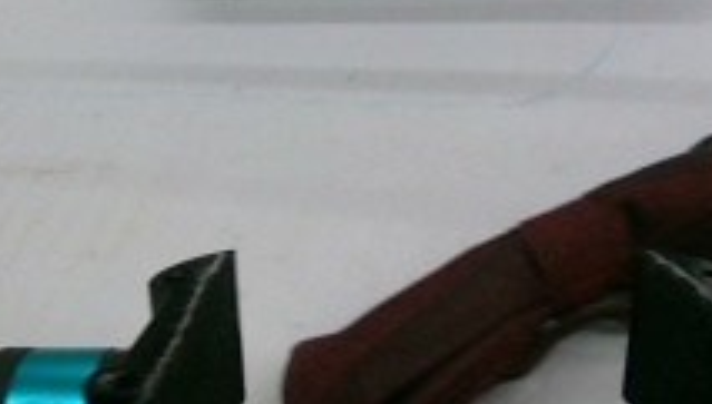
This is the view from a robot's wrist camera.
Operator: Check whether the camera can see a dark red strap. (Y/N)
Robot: Y
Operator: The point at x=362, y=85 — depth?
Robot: Approximately 0.23 m
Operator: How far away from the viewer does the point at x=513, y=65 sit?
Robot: Approximately 0.22 m
